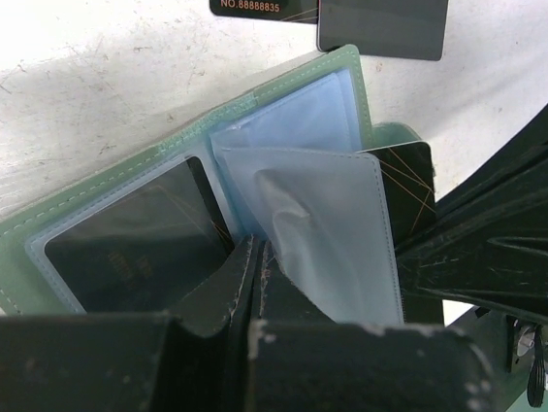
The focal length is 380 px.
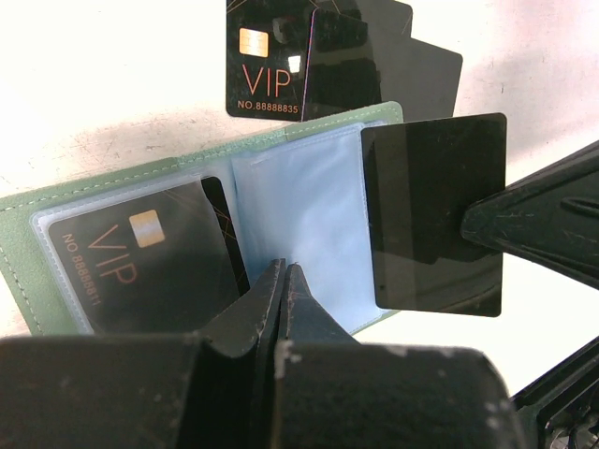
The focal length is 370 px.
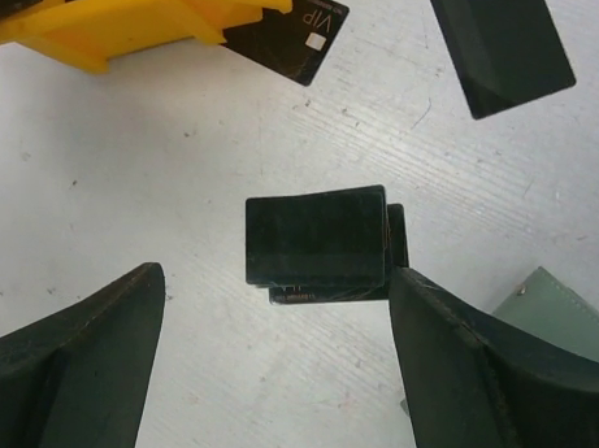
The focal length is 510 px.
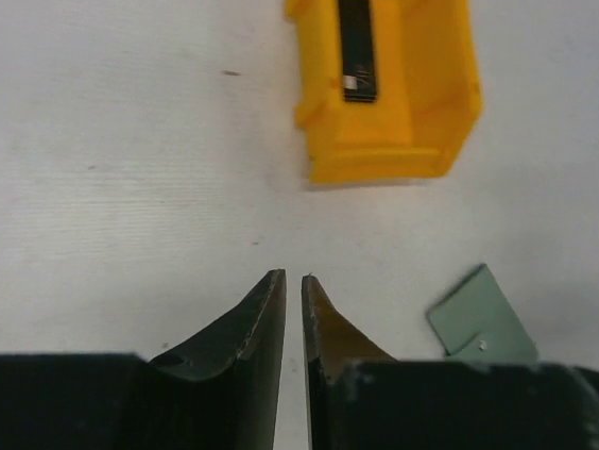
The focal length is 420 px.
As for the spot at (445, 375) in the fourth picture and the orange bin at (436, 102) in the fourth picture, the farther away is the orange bin at (436, 102) in the fourth picture.
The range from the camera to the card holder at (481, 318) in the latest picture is 38.2 cm.
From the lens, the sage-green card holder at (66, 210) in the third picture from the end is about 11.5 cm away.
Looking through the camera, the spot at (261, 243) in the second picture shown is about 14.7 cm away.
